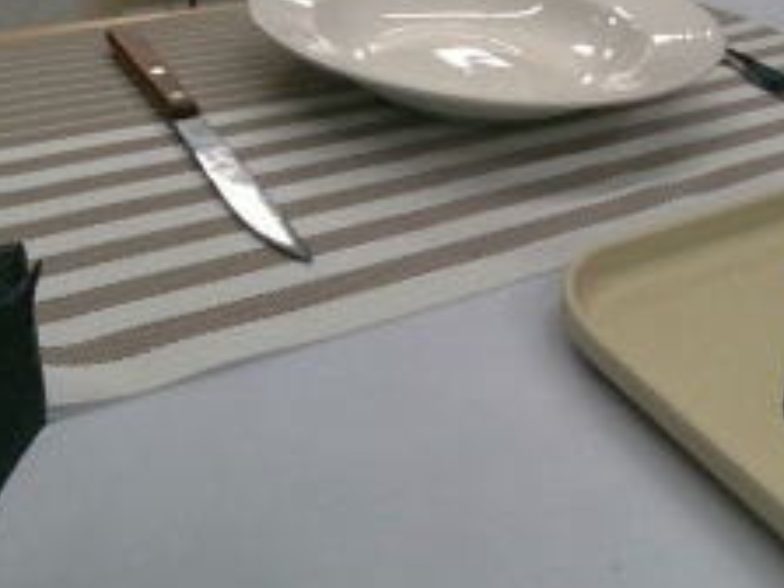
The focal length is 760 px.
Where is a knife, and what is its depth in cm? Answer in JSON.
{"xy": [225, 173], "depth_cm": 28.3}
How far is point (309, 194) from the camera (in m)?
0.277
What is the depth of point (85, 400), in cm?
19.1
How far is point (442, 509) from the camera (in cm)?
17.0
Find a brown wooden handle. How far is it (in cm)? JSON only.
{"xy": [138, 57], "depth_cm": 35.1}
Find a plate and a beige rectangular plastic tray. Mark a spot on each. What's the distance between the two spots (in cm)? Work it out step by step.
Plate: pixel (477, 33), depth: about 39.9 cm
Beige rectangular plastic tray: pixel (684, 299), depth: about 23.1 cm
Difference across the image: about 13.5 cm
Depth difference = 39.9 - 23.1 = 16.8 cm
Total distance = sqrt(difference across the image^2 + depth difference^2) = sqrt(13.5^2 + 16.8^2) = 21.6 cm
